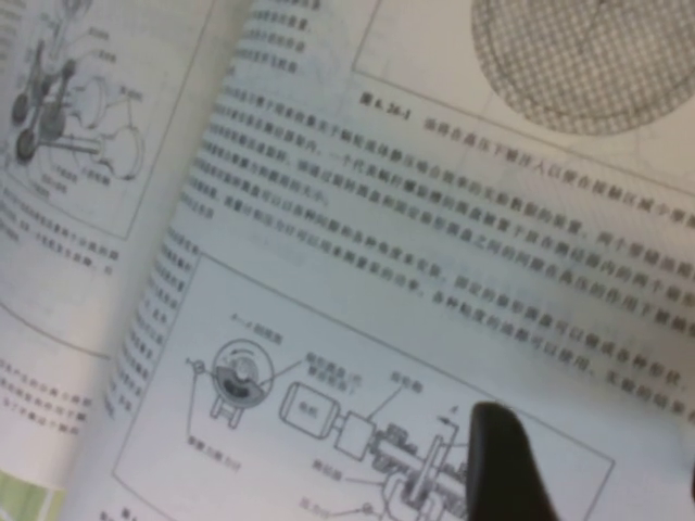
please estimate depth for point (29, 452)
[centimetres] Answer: About 21.4 cm
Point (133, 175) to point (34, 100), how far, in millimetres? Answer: About 62 mm
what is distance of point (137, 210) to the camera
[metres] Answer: About 0.200 m
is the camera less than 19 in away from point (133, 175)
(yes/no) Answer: Yes
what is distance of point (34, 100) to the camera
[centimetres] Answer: About 23.1 cm
